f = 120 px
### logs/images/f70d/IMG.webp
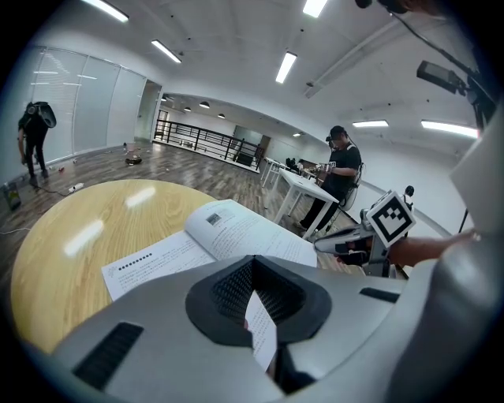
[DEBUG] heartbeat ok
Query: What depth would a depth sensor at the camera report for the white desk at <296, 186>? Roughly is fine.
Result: around 4 feet
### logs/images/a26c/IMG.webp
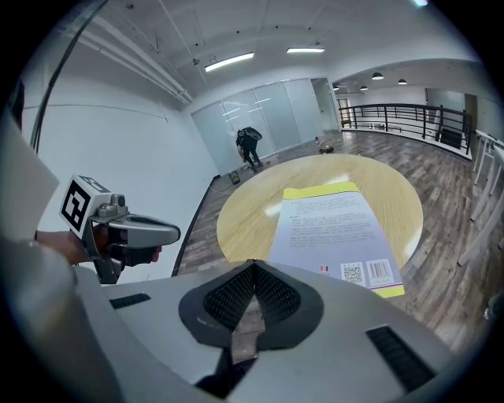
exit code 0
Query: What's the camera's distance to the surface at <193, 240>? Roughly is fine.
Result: around 5 feet
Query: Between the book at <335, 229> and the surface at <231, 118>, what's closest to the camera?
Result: the book at <335, 229>
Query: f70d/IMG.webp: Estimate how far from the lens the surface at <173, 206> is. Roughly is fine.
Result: around 1 foot
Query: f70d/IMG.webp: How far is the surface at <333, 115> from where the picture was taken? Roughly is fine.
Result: around 11 feet
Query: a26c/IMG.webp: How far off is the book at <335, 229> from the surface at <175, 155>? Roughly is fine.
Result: around 9 feet
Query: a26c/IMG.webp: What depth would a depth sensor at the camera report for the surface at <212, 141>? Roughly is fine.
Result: around 12 feet
